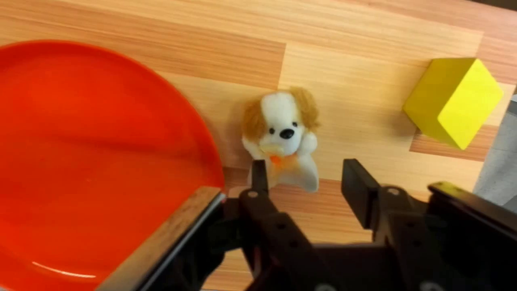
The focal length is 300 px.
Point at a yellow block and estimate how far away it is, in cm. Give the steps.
Position in the image: (452, 100)
Endpoints: (429, 136), (479, 59)
Span in pixels = √((479 − 429)² + (136 − 59)²) = 92 px
True span ≈ 5.5 cm
Depth = focal length × true span / span in pixels = 300 × 5.5 / 92 = 17.9 cm
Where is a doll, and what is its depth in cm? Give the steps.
Position in the image: (278, 121)
Endpoints: (280, 90), (280, 183)
Span in pixels = 183 − 90 = 93 px
True span ≈ 6.1 cm
Depth = focal length × true span / span in pixels = 300 × 6.1 / 93 = 19.7 cm
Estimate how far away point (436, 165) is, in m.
0.233
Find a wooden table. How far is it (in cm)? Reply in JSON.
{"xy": [355, 44], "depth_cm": 19.9}
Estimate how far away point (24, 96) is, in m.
0.187
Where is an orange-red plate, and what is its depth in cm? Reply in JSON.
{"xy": [100, 133], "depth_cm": 19.8}
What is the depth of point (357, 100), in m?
0.211
